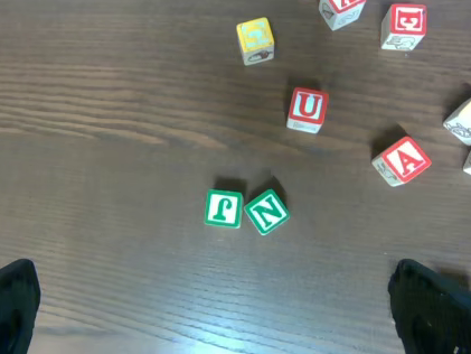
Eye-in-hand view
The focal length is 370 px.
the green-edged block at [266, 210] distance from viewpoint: 0.309 meters.
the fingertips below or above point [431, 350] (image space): Above.
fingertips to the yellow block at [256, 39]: 0.287 meters.
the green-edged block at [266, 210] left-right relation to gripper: Right.
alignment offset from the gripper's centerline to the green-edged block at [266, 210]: 0.048 meters right / 0.107 meters down.
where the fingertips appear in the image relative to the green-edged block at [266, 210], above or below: Below.
